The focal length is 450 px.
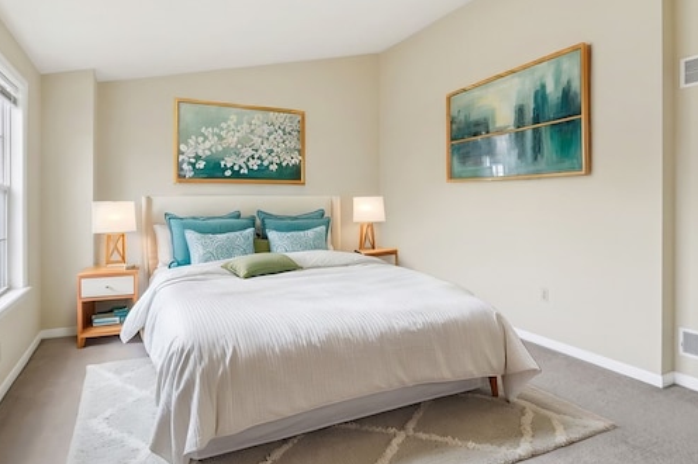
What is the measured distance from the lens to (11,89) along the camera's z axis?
3.01m

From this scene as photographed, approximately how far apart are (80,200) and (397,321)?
304cm

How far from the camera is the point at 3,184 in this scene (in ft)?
9.92

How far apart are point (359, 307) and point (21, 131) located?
8.93 ft

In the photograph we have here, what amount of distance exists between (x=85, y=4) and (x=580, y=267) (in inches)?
142

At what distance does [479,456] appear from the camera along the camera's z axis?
6.62ft

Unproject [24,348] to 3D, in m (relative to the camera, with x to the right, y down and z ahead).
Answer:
(-2.28, 0.81, 3.24)

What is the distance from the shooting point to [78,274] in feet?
12.1

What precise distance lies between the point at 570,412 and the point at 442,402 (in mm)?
663

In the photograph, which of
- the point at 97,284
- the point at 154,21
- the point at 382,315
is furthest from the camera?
the point at 97,284

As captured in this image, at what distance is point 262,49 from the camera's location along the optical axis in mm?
4124

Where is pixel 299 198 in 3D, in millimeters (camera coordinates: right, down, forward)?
(-526, -358, 4739)

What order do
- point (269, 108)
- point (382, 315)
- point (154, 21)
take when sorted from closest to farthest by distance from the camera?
1. point (382, 315)
2. point (154, 21)
3. point (269, 108)

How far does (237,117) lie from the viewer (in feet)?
14.8

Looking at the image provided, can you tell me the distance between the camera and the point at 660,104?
2.61 m

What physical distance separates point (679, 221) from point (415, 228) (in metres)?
2.49

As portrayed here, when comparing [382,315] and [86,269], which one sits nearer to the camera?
[382,315]

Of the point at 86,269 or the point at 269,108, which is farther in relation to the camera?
the point at 269,108

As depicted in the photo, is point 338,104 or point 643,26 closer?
point 643,26

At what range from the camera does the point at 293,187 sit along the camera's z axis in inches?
191

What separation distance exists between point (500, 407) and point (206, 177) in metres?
3.32

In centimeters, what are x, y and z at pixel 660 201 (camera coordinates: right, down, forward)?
(187, -18, 264)

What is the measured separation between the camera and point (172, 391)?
1.83m
